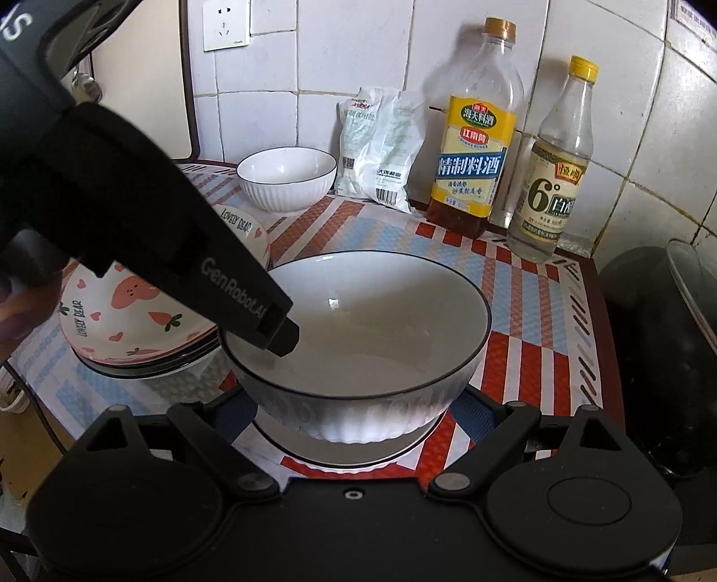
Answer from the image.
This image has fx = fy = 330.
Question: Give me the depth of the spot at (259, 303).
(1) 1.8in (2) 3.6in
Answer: 2

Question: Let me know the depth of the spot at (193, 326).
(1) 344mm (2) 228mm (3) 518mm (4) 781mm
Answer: 2

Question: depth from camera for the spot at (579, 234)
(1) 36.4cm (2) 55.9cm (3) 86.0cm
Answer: 1

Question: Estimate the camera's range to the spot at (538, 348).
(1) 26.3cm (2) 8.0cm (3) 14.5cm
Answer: 1

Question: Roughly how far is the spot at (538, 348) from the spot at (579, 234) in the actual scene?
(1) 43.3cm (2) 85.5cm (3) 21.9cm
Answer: 3

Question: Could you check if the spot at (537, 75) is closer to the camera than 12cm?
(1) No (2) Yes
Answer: 1

